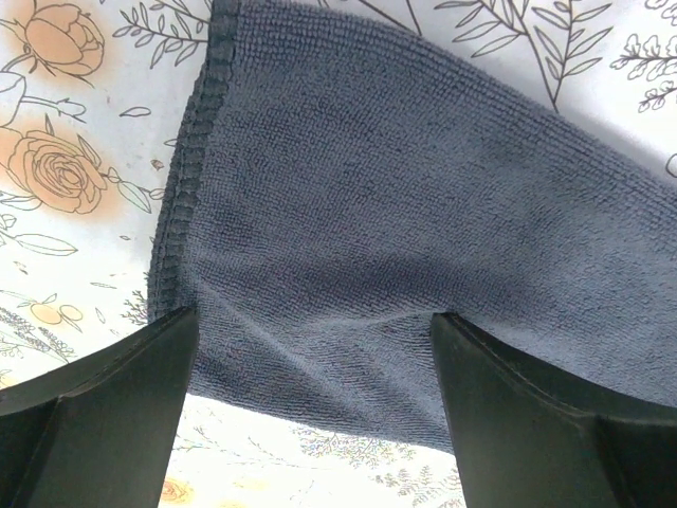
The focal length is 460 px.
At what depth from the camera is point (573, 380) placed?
89mm

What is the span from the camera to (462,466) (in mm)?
119

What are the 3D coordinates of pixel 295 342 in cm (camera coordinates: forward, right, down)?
(15.2, -1.4, 3.0)

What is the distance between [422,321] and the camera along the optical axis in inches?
5.78

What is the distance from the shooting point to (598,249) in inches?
4.90

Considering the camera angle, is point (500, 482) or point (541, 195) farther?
point (541, 195)

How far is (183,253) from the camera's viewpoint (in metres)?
0.136

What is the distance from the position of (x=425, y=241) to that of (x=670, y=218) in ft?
0.198

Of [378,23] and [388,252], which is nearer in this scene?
[378,23]

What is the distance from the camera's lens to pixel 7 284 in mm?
159

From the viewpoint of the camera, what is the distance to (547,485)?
0.076 m

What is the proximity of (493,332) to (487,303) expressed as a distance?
13mm

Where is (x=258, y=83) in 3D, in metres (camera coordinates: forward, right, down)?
(0.106, -0.019, -0.040)

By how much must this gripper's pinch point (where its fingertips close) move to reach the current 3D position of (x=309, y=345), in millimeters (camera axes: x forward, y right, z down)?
(4, -2, 10)

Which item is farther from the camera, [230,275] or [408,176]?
[230,275]

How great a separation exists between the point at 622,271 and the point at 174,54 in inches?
5.14

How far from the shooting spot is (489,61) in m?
0.103

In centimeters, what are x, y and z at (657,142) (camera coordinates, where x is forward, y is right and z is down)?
(11.2, 7.7, -2.7)

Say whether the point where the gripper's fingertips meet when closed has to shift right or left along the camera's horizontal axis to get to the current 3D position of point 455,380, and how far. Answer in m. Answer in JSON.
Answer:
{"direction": "right", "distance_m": 0.040}

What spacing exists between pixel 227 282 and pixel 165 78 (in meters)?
0.060

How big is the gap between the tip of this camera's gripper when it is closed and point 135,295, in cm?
6.4

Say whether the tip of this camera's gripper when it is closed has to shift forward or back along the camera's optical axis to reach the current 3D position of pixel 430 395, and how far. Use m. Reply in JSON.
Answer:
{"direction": "forward", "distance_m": 0.019}

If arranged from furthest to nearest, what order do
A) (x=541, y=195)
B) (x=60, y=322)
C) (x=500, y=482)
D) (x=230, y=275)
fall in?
(x=60, y=322) → (x=230, y=275) → (x=541, y=195) → (x=500, y=482)

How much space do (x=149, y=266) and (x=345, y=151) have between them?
79 millimetres

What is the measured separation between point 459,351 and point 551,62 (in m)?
0.072

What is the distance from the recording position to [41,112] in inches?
4.62

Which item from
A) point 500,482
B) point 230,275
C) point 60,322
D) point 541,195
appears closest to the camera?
point 500,482
